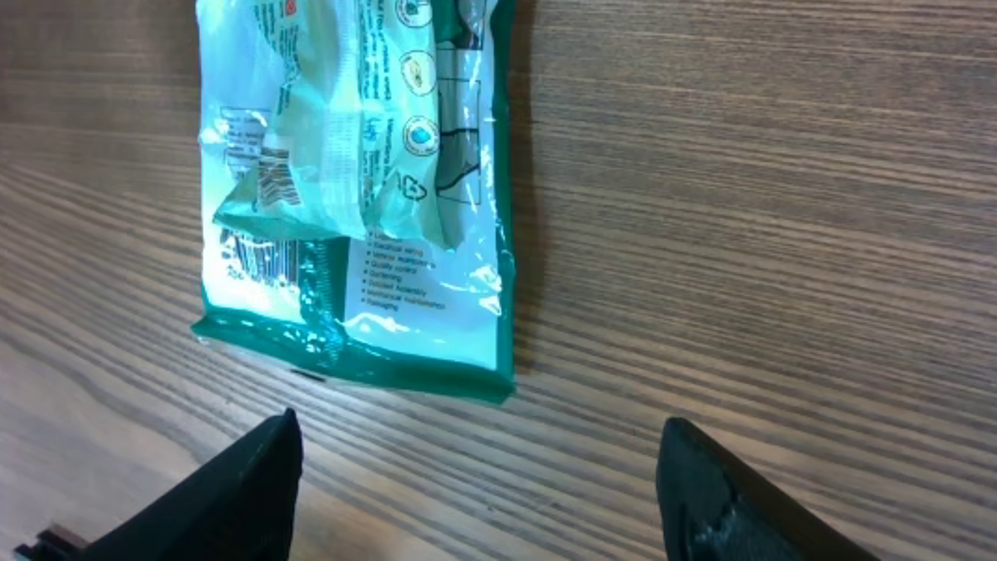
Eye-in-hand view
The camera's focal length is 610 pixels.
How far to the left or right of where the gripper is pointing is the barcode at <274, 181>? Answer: 6.4 cm to the left
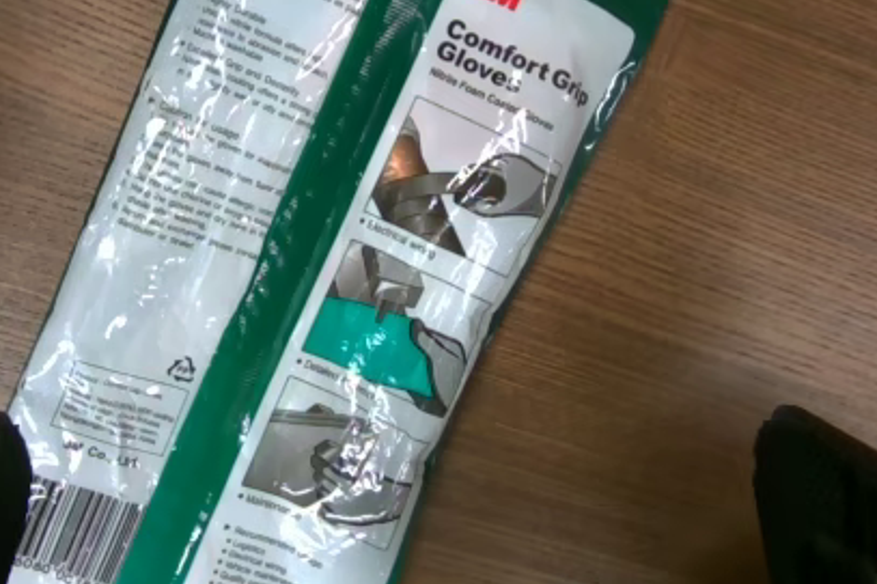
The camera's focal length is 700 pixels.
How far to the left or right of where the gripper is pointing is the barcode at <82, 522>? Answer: 9.6 cm to the left
